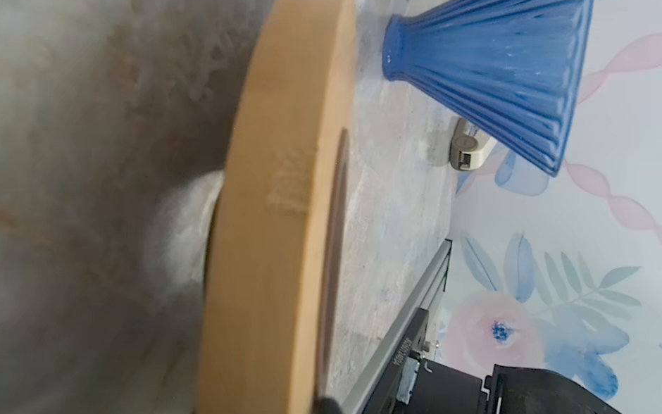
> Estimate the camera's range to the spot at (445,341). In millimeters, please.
about 740 mm
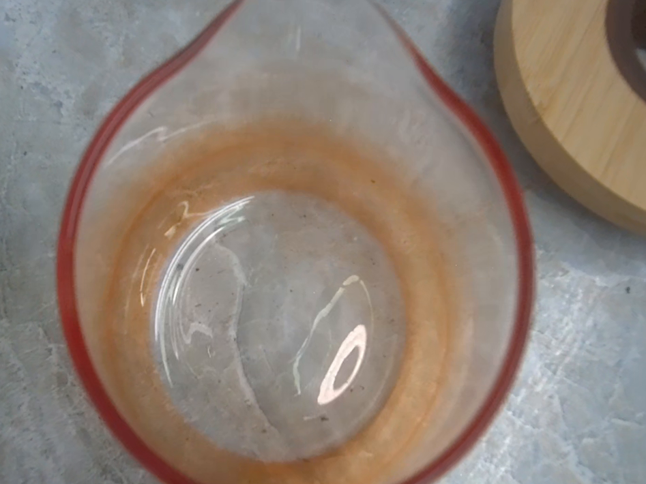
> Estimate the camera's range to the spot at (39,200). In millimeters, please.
about 154 mm
